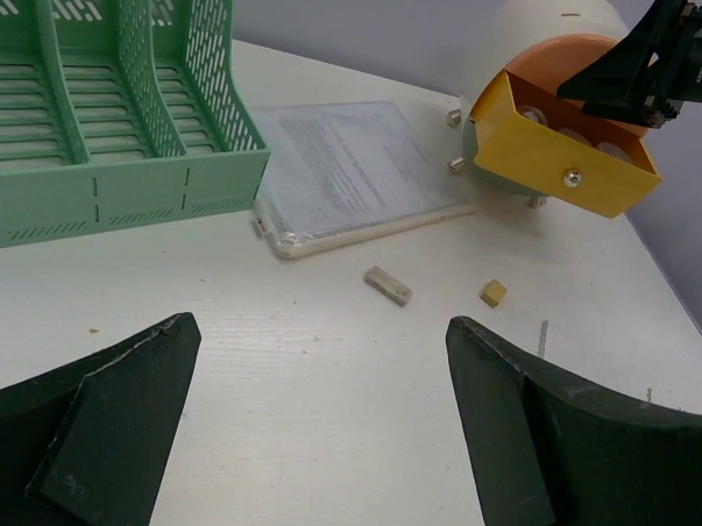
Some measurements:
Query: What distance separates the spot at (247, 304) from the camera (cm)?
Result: 44.9 cm.
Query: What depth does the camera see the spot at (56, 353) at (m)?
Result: 0.358 m.
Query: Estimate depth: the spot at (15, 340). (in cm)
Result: 35.1 cm.
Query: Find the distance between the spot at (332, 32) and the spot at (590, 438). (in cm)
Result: 77.9 cm.
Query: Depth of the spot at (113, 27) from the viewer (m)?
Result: 0.530 m.
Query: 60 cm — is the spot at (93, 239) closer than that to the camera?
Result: Yes.
